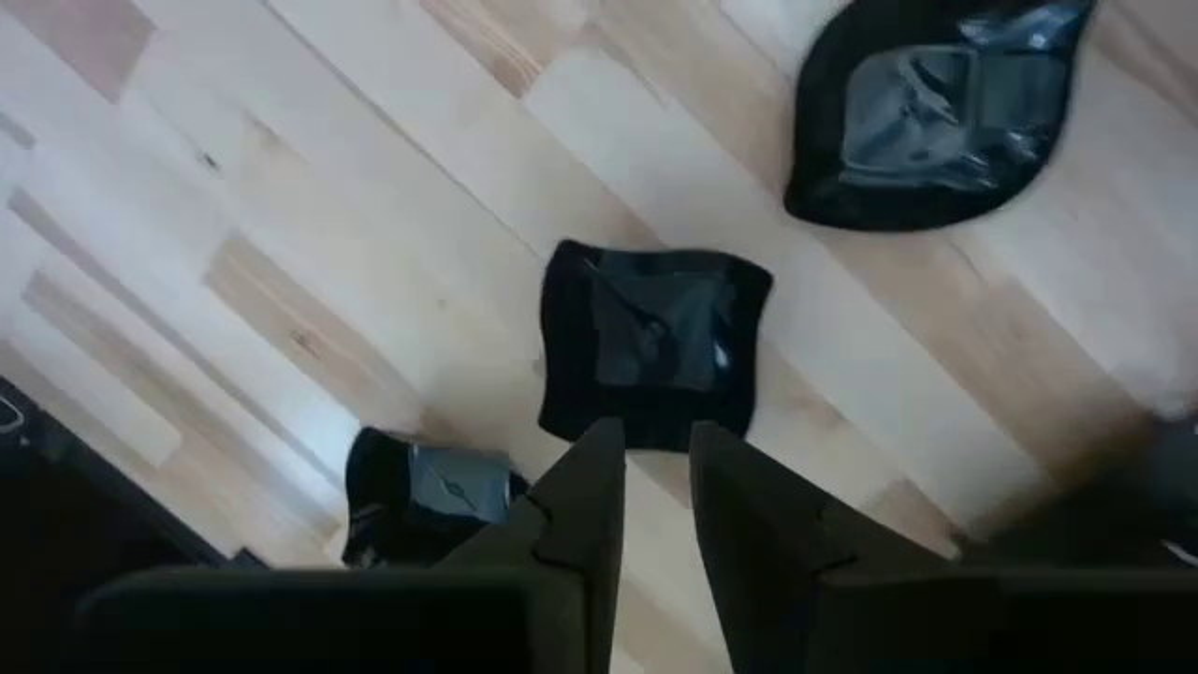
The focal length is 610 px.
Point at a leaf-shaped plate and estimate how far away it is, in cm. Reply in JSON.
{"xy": [936, 109], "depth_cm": 20.4}
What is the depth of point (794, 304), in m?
0.26
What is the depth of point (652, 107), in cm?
24.6
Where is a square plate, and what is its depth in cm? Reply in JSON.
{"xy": [654, 345], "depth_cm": 26.9}
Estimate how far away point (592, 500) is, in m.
0.07
